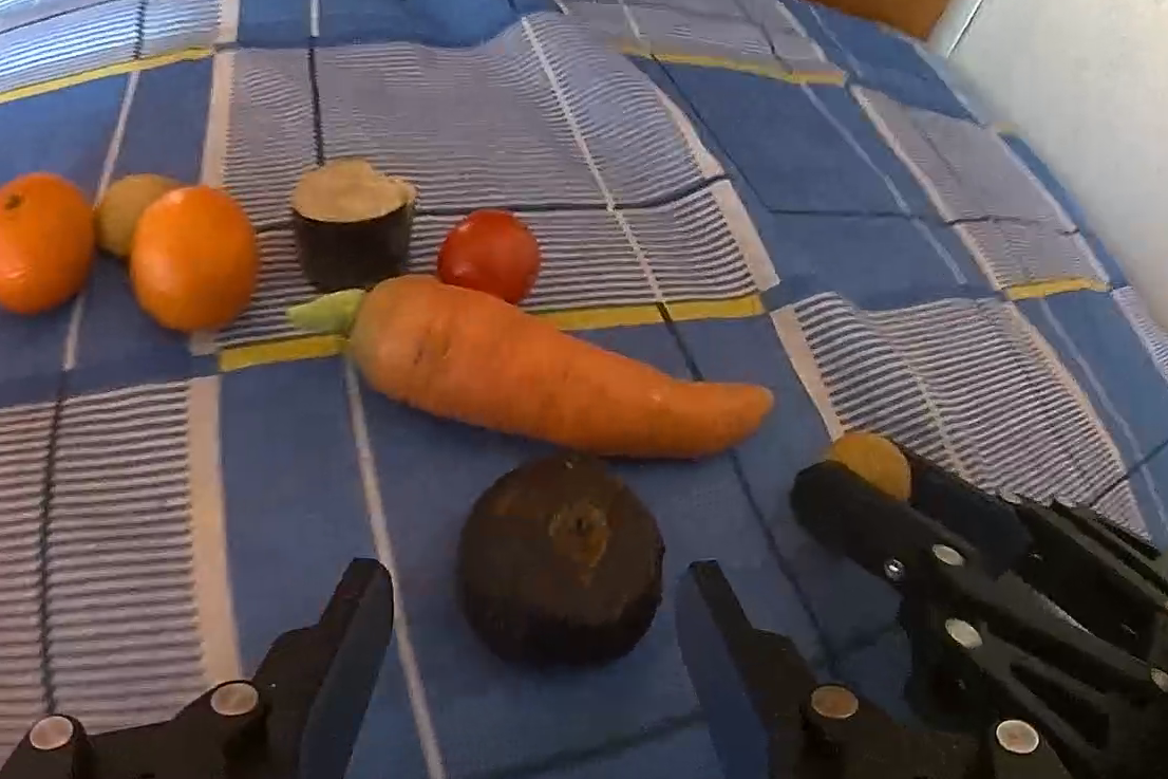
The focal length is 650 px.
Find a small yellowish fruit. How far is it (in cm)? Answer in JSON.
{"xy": [130, 197], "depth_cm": 14.9}
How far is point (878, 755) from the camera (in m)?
0.062
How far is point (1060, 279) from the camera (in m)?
0.283
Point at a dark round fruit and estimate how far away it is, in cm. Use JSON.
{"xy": [559, 559], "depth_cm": 11.9}
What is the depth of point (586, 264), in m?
0.194
